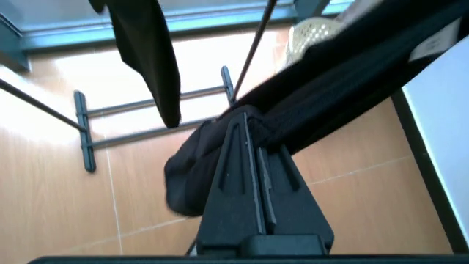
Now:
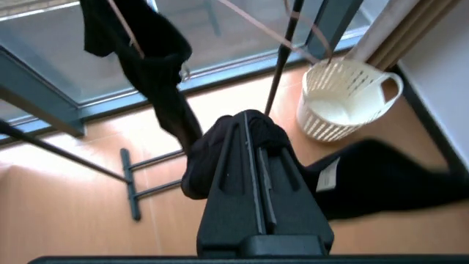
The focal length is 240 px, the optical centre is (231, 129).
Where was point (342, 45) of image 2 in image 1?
[331, 10]
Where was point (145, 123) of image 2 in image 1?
[106, 65]
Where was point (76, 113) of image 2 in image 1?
[17, 42]
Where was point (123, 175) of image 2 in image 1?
[76, 121]
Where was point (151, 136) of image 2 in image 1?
[113, 81]
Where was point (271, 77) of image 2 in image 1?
[252, 34]
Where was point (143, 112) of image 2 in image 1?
[104, 52]
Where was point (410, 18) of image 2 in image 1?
out of view
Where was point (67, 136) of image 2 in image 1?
[5, 70]
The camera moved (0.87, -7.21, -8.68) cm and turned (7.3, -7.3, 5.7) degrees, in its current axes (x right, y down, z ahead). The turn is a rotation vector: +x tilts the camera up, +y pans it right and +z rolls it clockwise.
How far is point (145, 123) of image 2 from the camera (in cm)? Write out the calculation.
In image 1: (106, 65)
Lens distortion: small
Corrected for the turn = (106, 65) rotated by (-7.3, 7.3, -5.7) degrees = (141, 110)
Shift in y = 110 - 123 = -13 px
Pixels from centre = 110 - 129 = -19 px
Depth = (focal length · move down - pixels from centre · move ahead) / shift = (240 · (-7.21) - (-19) · (-8.68)) / (-13) = (-1730.4 - 164.92) / (-13) = -1895.32 / (-13) = 145.8 cm
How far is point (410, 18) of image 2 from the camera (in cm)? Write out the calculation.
In image 1: out of view, so can't triangulate
Estimated depth ≈ 103.4 cm
